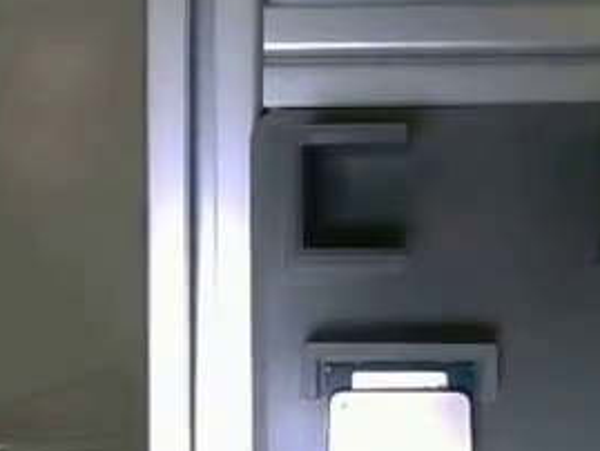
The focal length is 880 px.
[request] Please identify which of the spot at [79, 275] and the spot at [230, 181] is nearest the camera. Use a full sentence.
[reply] Depth-wise, of the spot at [79, 275] and the spot at [230, 181], the nearer is the spot at [230, 181].
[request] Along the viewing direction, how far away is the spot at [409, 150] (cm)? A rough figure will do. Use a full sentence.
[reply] From where the picture was taken, the spot at [409, 150] is about 26 cm away.
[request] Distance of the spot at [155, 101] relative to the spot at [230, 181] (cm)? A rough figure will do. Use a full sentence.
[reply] The actual distance between the spot at [230, 181] and the spot at [155, 101] is close to 3 cm.
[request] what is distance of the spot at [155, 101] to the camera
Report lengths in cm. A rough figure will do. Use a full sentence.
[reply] In this image, the depth of the spot at [155, 101] is roughly 28 cm.
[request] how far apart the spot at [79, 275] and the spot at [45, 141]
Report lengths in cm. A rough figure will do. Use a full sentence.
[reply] The segment joining the spot at [79, 275] and the spot at [45, 141] has a length of 17 cm.
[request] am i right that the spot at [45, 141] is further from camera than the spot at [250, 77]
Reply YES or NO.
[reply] YES
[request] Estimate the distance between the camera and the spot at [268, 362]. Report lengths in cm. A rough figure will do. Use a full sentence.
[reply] Relative to the camera, the spot at [268, 362] sits at a depth of 27 cm.
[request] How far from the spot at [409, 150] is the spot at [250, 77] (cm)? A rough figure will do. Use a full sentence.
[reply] The Euclidean distance from the spot at [250, 77] to the spot at [409, 150] measures 5 cm.
